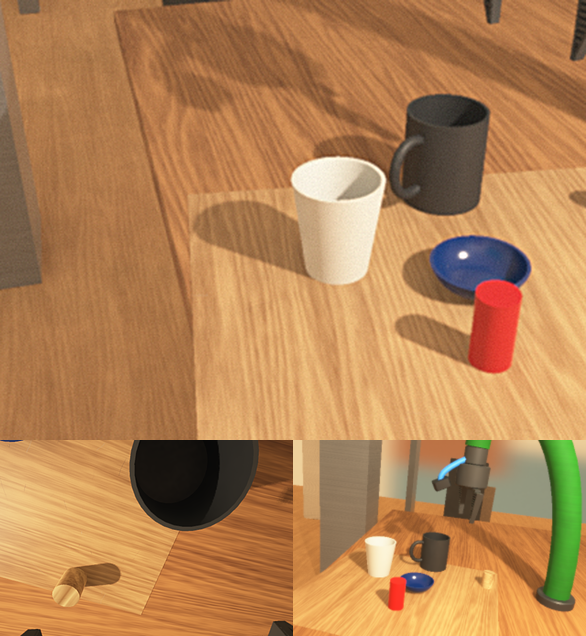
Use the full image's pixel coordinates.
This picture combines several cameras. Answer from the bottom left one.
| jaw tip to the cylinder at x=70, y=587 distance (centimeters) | 15 |
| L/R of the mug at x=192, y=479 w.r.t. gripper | right |
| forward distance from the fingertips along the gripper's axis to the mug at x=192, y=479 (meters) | 0.15 |
